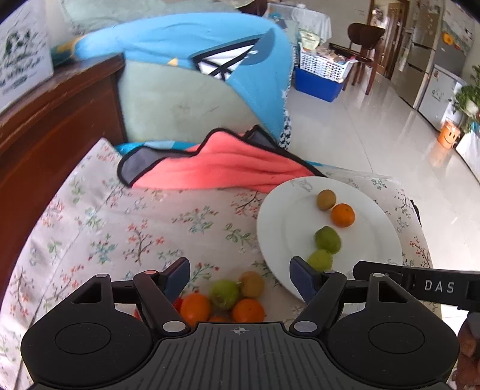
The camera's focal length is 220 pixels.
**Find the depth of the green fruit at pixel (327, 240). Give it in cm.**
24.1 cm

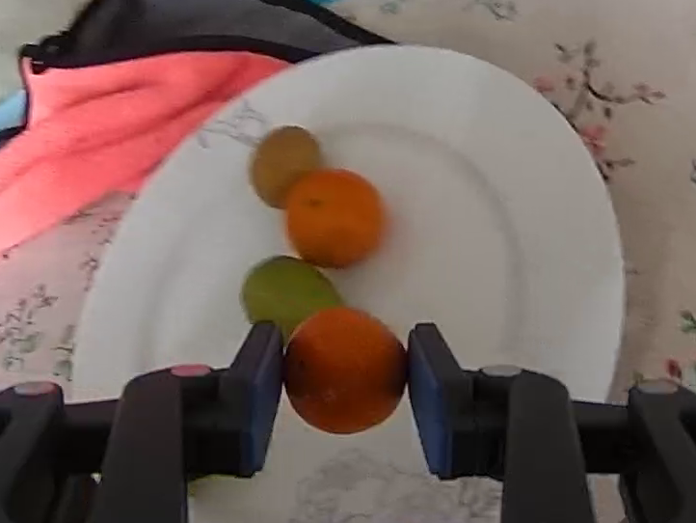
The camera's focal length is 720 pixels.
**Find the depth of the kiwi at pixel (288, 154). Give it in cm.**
24.7 cm

